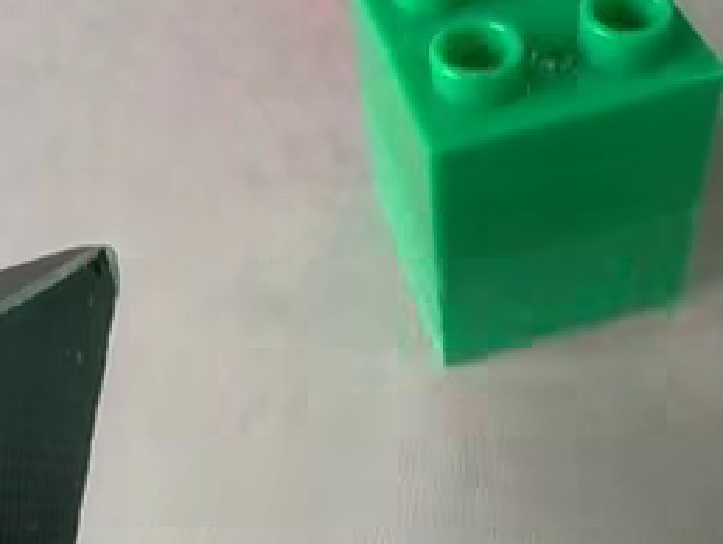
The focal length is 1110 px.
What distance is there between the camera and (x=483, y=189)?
0.113 m

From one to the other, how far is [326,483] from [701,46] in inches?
2.51

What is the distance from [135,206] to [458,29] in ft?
0.216

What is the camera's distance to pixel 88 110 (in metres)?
0.172

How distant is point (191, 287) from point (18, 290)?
6.4cm

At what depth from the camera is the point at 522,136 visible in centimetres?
10.8

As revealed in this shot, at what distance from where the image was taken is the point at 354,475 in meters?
0.129

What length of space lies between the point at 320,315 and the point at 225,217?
0.023 meters

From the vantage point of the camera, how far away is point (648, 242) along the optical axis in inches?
4.96

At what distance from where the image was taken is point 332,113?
6.50 inches

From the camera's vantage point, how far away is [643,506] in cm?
12.3

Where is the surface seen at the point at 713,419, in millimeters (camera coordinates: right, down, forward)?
(41, 17, 128)

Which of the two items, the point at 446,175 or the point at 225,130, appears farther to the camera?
the point at 225,130

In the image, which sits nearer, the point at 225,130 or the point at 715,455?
the point at 715,455

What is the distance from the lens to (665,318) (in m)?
0.137

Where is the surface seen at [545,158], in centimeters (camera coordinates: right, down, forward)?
(1.9, -1.2, 11.2)

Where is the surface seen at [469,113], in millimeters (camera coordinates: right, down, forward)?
(11, -16, 109)

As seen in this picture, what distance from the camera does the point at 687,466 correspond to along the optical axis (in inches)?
4.93

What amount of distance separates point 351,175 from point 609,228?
4.6cm
